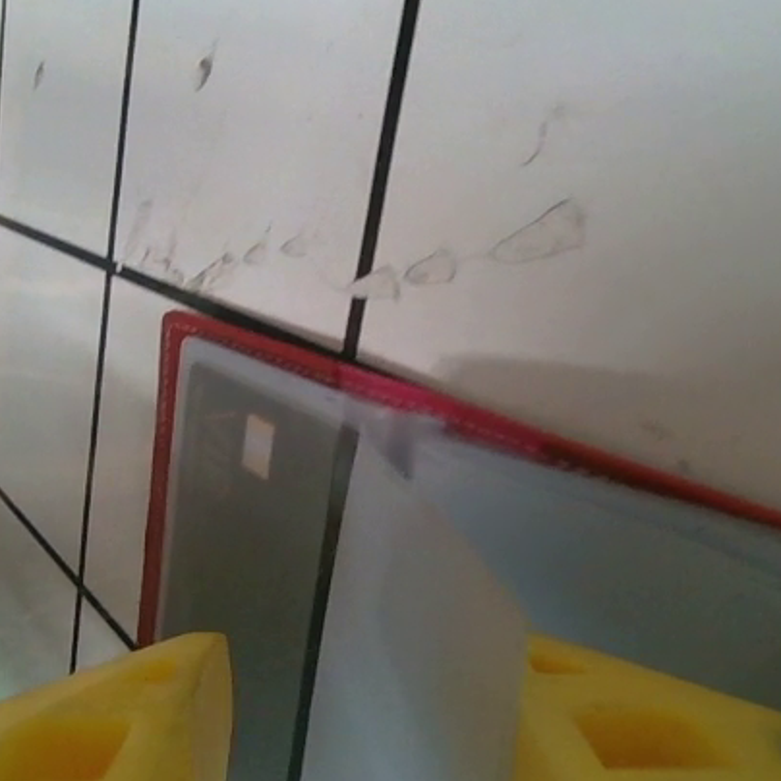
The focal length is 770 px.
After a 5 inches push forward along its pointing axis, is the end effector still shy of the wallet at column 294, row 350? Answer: no
